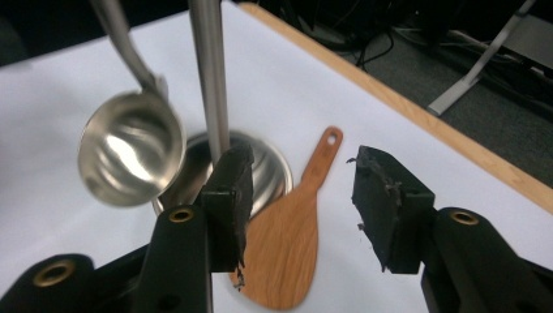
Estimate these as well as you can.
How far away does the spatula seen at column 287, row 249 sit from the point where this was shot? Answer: around 26.3 cm
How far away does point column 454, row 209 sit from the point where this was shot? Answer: around 7.0 cm
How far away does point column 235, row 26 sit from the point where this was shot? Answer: around 49.2 cm
